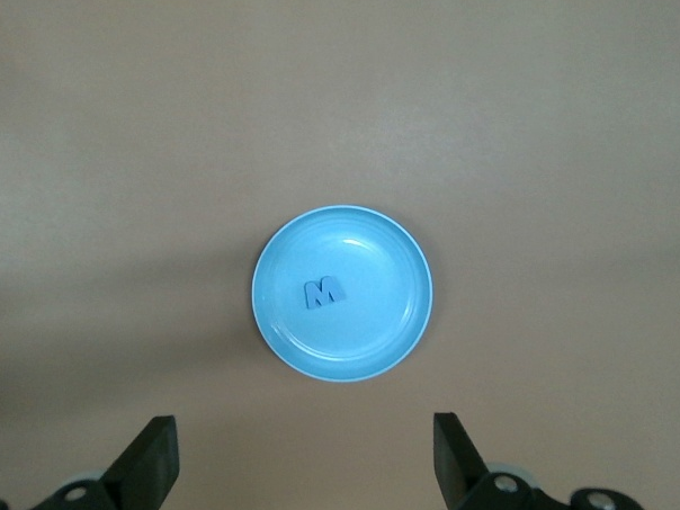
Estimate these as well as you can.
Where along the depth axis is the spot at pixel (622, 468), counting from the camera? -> around 21.2 in
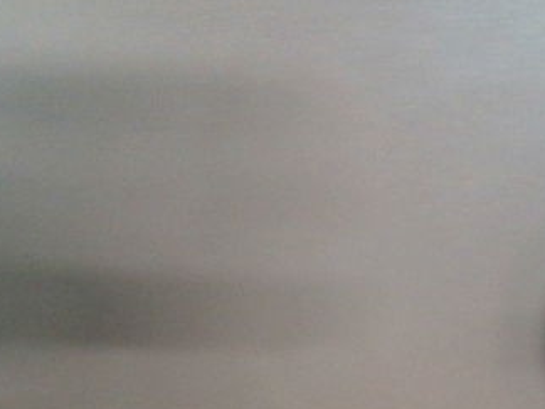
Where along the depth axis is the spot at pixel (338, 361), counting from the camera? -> around 13.3 in
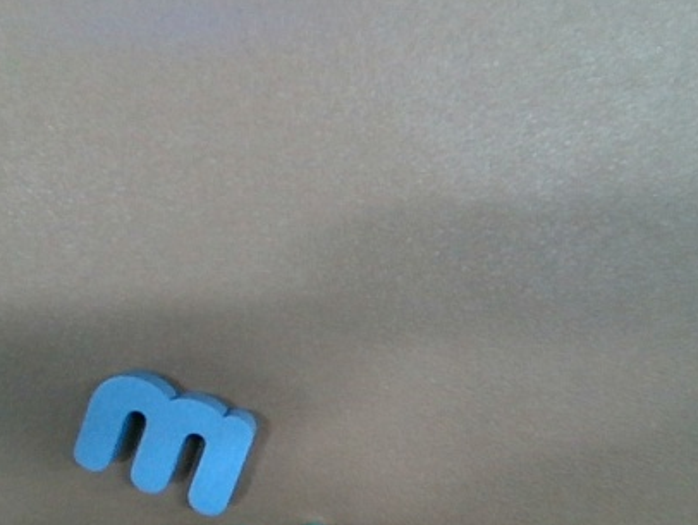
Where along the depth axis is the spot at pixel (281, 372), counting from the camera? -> around 5.8 in
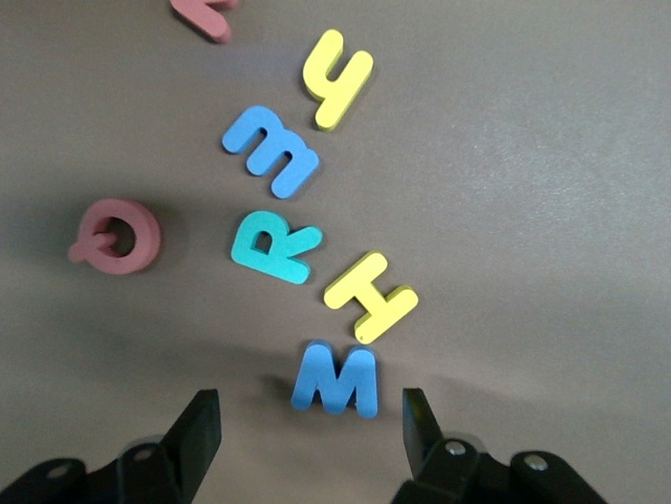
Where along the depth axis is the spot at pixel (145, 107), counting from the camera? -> around 6.7 in
